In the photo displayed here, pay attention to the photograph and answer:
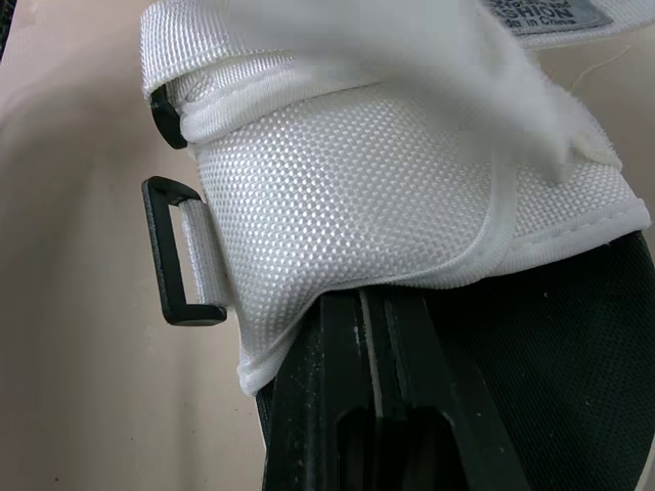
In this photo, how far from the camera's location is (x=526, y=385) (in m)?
0.087

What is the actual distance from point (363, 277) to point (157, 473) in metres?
0.092

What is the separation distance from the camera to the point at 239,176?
0.083 m

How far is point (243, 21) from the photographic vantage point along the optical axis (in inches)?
3.29

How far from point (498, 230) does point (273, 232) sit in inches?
1.70

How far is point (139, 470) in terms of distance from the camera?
116 mm

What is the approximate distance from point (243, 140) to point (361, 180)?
27 millimetres

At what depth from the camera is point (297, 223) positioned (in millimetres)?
73

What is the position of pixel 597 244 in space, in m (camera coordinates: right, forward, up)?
(0.057, 0.085, 0.000)

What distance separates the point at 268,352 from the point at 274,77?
0.180 ft

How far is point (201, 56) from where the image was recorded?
0.279 feet

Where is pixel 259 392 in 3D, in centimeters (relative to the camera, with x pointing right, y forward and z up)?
(-1.4, 8.3, -3.0)

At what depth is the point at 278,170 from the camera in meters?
0.080

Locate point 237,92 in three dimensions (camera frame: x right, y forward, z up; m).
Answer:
(-0.018, 0.083, 0.031)

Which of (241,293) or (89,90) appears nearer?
(241,293)

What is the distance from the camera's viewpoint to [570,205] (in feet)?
0.272

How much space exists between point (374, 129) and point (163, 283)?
0.051 metres

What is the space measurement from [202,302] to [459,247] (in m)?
0.051

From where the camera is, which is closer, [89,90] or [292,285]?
[292,285]

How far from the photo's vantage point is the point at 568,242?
0.082 m
